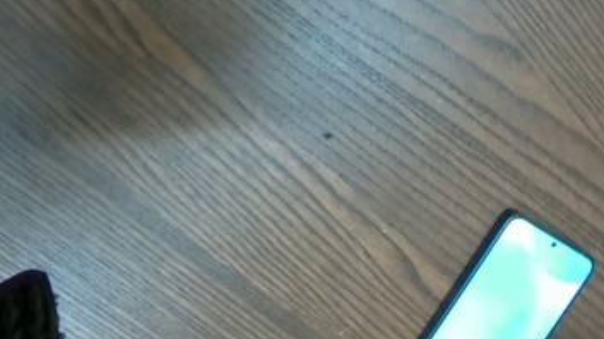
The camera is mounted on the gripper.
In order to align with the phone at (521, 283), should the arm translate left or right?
Right.

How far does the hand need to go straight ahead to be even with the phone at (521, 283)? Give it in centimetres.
About 18.3 cm.

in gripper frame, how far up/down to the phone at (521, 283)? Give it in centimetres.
Down: 17.1 cm.

